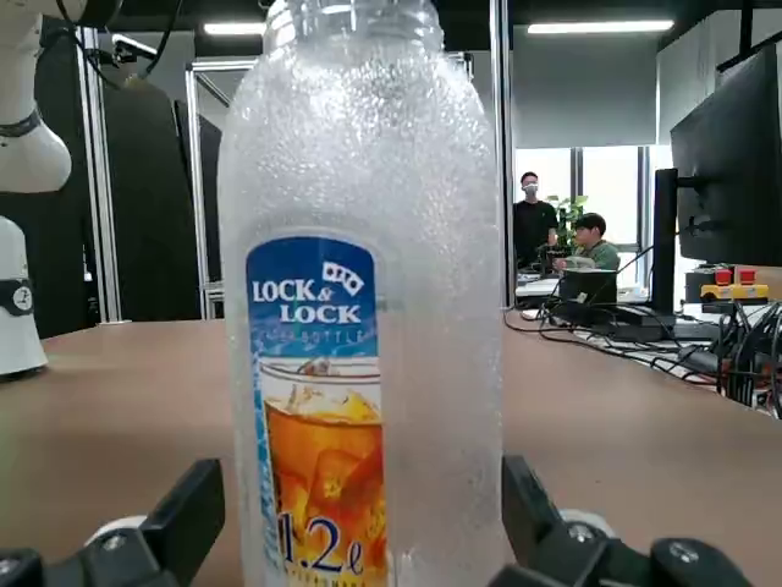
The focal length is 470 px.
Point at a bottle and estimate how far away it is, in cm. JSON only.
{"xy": [359, 198], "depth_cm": 11.6}
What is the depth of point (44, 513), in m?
0.315
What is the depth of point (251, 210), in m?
0.123
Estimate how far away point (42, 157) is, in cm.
74.2
